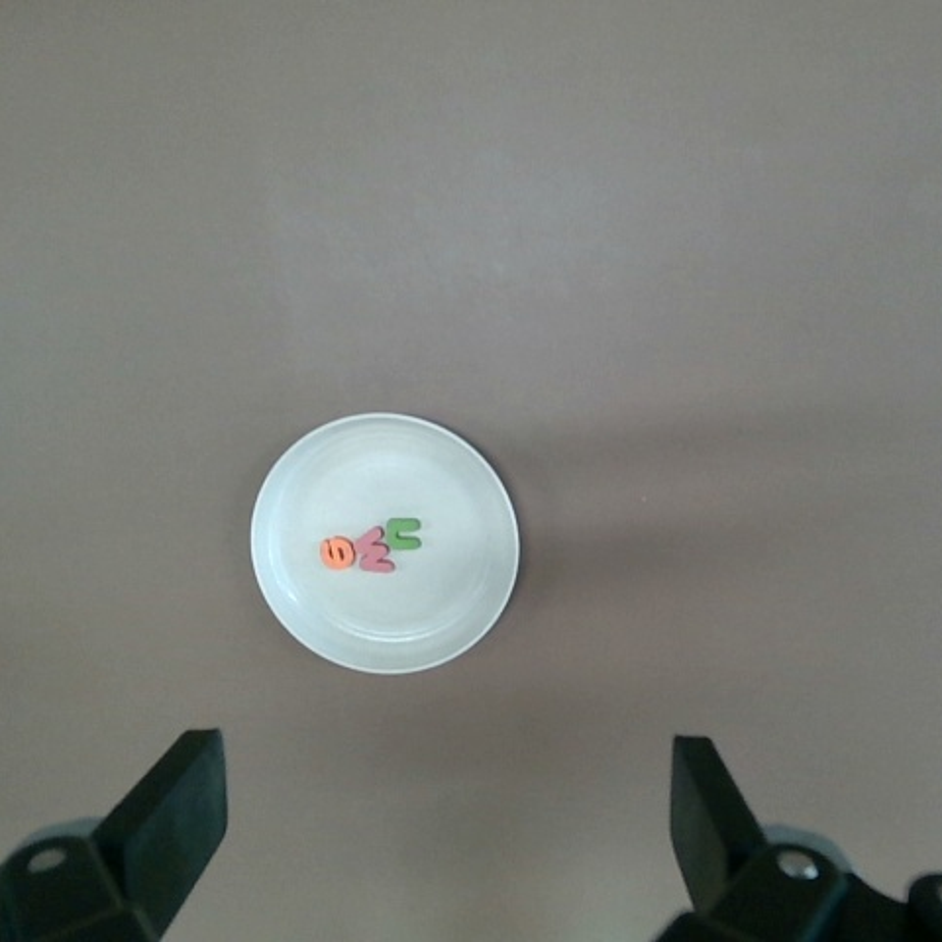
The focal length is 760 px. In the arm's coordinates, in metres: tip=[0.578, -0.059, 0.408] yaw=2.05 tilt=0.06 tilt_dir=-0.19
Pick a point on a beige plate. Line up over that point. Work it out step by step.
Beige plate: at (440, 589)
Going straight down, the gripper lands at: (506, 463)
Gap right in the image ~ -0.052 m
Gap up in the image ~ -0.097 m
Image right, in the arm's axes = (cos(yaw), sin(yaw)) = (cos(2.05), sin(2.05)) = (-0.461, 0.887)
Image up, in the arm's axes = (-sin(yaw), cos(yaw)) = (-0.887, -0.461)
Move = gap right * image right + gap up * image up = -0.052 * (-0.461, 0.887) + (-0.097) * (-0.887, -0.461) = (0.110, -0.001) m
New position = tip + move = (0.578, -0.059) + (0.110, -0.001) = (0.688, -0.060) m
Distance to move = sqrt(0.110**2 + (-0.001)**2) = 0.110 m
Lined up already (within 0.02 m)? 0.110 >= 0.02, so no
